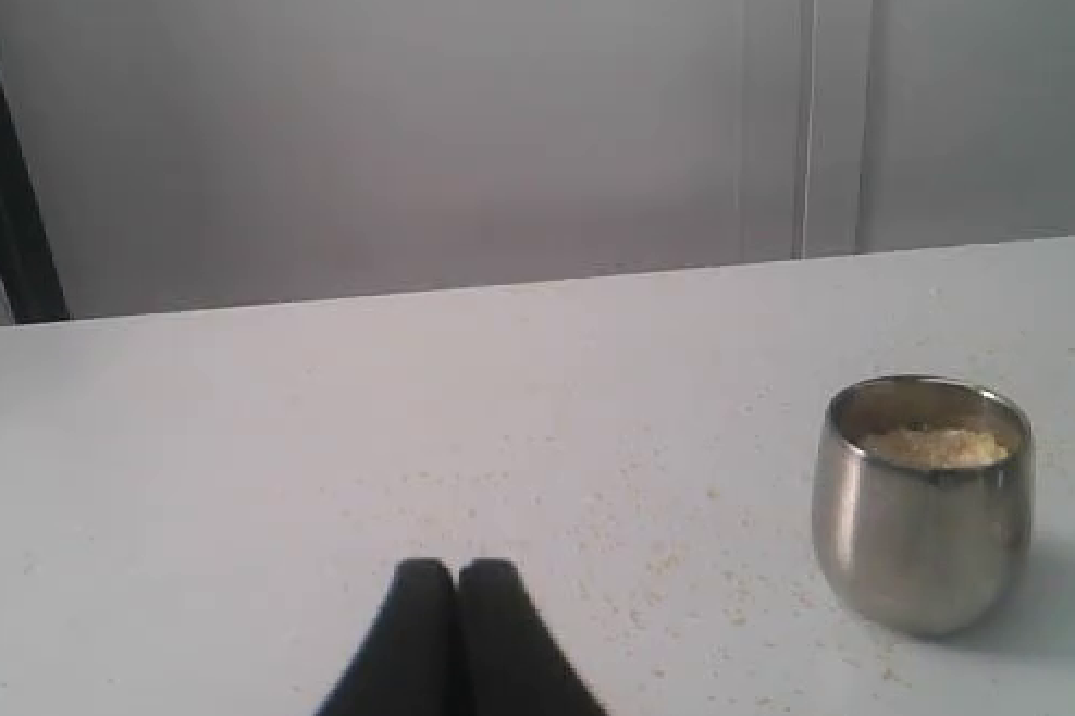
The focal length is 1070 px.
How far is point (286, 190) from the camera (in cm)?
110.3
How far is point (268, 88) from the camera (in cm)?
105.8
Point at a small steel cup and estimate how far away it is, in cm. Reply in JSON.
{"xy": [923, 547], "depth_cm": 36.3}
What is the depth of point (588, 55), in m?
1.043
